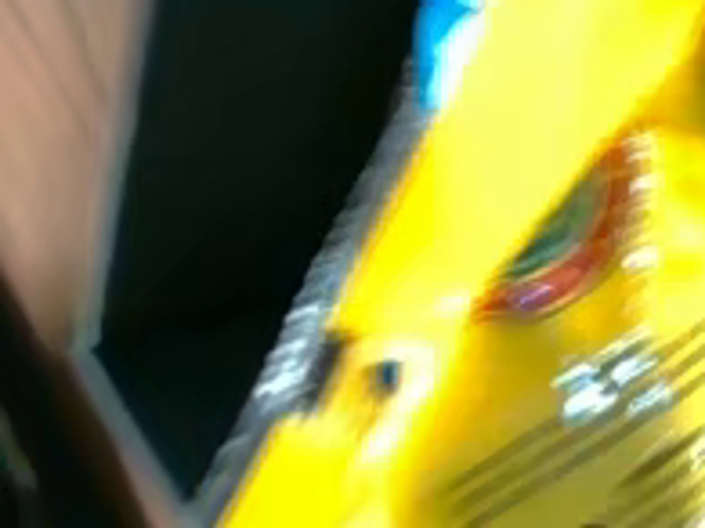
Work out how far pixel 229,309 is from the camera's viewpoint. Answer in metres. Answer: 0.214 m
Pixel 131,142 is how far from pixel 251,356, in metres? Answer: 0.046 m
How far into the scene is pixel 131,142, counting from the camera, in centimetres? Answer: 18.3 cm
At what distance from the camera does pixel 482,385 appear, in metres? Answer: 0.119 m
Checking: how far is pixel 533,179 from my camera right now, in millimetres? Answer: 128 mm
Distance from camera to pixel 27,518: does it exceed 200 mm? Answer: yes
